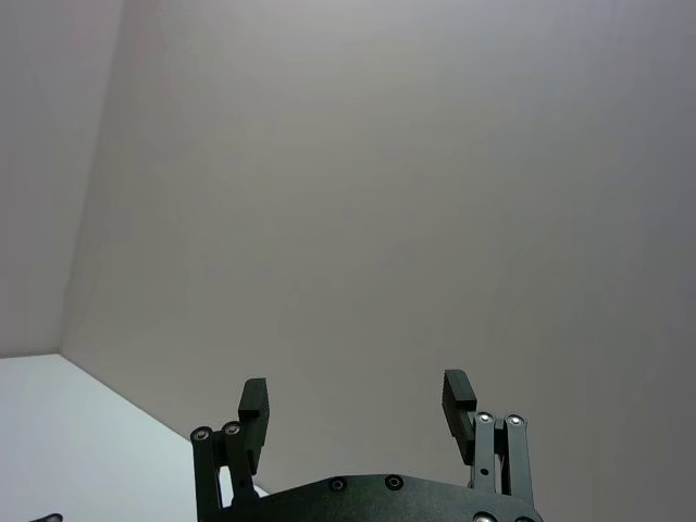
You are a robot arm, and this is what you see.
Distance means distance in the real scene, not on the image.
From the spot at pixel (28, 128) to the spot at pixel (312, 232) it is forty-seven centimetres.
The difference in camera distance, the spot at pixel (200, 266) minus the spot at pixel (668, 143), is twenty-five centimetres.
Of the spot at pixel (345, 103) and the spot at pixel (562, 325), the one with the larger depth is the spot at pixel (345, 103).
A straight line from the spot at pixel (345, 103) to the spot at pixel (668, 143) would be thirty centimetres long.
The spot at pixel (28, 128) is more remote from the camera than the spot at pixel (261, 82) by eight centimetres.
Taking depth into account, the spot at pixel (200, 266) and the spot at pixel (562, 325) are forty-four centimetres apart.
